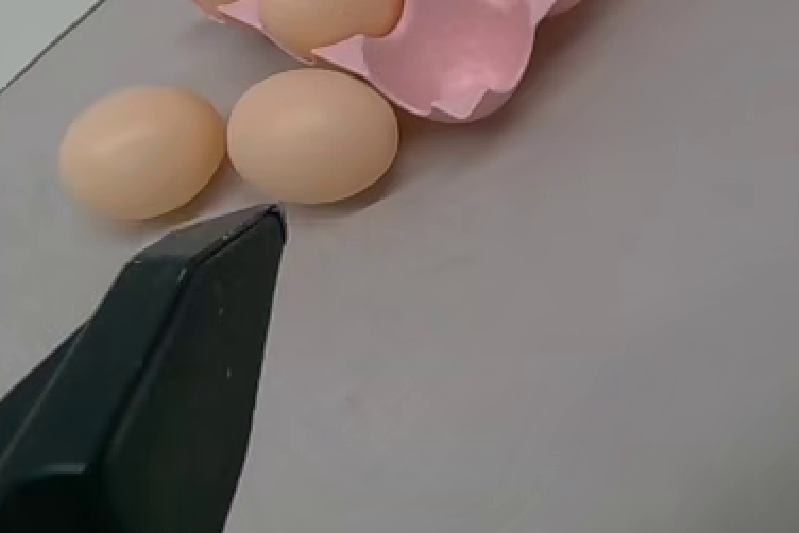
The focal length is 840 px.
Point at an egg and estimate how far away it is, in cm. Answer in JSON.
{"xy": [309, 130], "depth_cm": 22.8}
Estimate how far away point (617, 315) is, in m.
0.204
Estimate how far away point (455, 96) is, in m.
0.248
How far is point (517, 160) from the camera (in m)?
0.242
